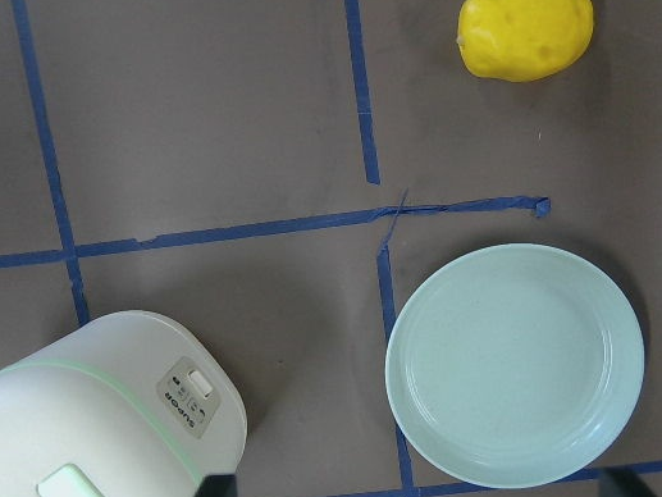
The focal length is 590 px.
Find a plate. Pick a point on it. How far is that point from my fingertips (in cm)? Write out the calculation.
Where the fingertips would meet: pixel (415, 487), depth ≈ 16.0 cm
Plate: pixel (514, 365), depth ≈ 46.6 cm
Forward = object depth − fingertip depth = 46.6 − 16.0 = 30.6 cm
Right of the fingertips ≈ 9.8 cm
Down from the fingertips ≈ 1.9 cm
Straight-line distance = √(forward² + right² + down²) = √(30.6² + 9.8² + 1.9²) = 32.2 cm
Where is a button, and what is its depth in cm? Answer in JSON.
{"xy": [195, 374], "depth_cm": 40.5}
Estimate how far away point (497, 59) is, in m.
0.38
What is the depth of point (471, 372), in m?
0.47
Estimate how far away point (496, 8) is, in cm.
37.3
